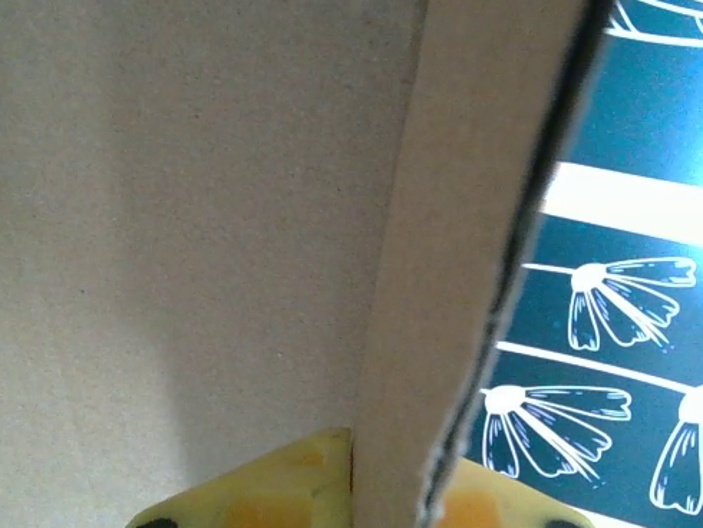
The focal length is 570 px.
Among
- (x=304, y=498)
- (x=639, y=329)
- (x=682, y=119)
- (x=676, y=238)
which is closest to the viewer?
(x=304, y=498)

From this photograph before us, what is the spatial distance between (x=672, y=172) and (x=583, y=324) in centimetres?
14.3

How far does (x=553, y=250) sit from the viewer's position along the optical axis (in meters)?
0.453

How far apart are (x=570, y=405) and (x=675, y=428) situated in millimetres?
89

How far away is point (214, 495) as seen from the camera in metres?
0.071

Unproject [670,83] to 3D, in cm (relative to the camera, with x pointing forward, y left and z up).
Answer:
(37.5, -21.2, 12.0)

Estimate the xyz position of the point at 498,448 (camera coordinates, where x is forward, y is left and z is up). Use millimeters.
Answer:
(569, -146, -183)

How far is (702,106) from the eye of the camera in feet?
1.239

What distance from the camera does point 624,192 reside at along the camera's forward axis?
1.369ft

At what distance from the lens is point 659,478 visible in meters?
0.537

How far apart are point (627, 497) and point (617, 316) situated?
212 mm

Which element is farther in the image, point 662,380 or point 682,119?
point 662,380

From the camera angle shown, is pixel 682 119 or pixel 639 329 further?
pixel 639 329

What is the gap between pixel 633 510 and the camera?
56.5 centimetres

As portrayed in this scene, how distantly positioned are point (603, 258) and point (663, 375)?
4.90 inches

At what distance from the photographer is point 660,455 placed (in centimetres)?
52.4

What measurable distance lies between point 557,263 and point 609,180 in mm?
77

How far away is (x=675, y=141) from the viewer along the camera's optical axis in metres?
0.392

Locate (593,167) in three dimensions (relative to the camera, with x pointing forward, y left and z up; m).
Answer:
(0.414, -0.176, 0.071)

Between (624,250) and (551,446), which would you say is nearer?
(624,250)

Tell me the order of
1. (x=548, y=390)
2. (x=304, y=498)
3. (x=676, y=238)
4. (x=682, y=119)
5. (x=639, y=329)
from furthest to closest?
(x=548, y=390) > (x=639, y=329) > (x=676, y=238) > (x=682, y=119) > (x=304, y=498)

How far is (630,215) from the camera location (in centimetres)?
42.4
